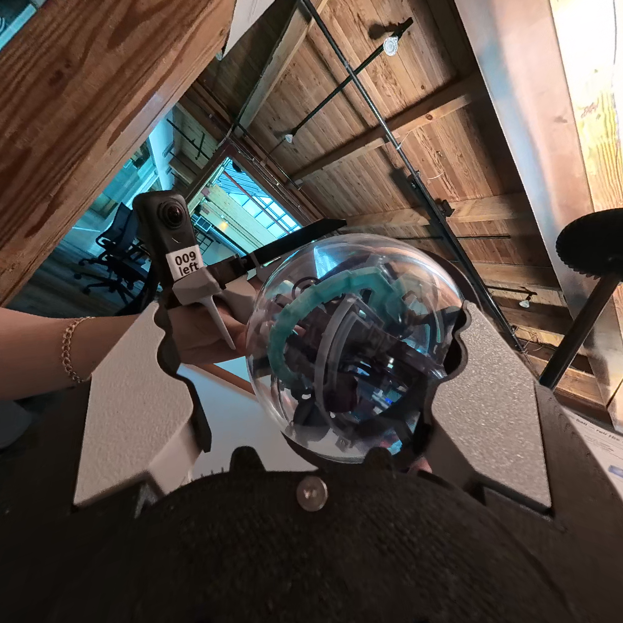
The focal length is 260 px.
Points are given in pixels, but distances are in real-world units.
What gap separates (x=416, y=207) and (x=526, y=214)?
5.031ft

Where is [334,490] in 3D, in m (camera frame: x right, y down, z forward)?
(0.004, 0.034, 0.050)

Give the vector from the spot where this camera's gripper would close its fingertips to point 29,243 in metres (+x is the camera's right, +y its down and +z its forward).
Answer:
(-0.545, -0.117, 0.352)

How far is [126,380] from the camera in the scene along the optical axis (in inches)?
3.04

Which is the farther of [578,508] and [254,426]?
[254,426]

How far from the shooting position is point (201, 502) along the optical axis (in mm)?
48

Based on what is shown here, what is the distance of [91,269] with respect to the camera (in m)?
3.554

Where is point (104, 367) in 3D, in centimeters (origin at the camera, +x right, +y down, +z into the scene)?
(-6.5, 1.7, 8.2)

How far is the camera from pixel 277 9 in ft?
8.625

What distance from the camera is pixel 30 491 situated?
0.174 ft

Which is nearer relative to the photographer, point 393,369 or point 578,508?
point 578,508

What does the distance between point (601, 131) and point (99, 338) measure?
97.91 inches

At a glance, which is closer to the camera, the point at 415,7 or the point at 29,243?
the point at 29,243

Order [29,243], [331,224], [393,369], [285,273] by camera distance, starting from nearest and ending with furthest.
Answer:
[393,369], [285,273], [331,224], [29,243]

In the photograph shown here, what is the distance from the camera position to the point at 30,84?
1.471ft

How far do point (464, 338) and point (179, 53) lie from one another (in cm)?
76.3

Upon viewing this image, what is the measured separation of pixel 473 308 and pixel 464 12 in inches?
62.08

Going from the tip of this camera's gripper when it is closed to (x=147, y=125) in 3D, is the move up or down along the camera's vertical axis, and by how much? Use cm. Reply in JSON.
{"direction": "up", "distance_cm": 41.3}

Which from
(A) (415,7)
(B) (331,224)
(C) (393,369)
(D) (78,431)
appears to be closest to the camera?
(D) (78,431)

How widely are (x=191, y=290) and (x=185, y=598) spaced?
0.141 metres

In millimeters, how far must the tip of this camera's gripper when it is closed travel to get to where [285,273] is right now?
23

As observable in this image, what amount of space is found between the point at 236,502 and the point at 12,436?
0.438m

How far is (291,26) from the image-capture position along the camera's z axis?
238.0 centimetres

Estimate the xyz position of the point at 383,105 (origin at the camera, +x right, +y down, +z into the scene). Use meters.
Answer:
(0.777, -2.225, 2.825)

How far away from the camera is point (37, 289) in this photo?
7.254 feet

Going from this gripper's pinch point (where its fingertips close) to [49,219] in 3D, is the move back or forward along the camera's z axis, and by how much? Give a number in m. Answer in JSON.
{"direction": "forward", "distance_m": 0.356}

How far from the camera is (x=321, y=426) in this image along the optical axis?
0.135 meters
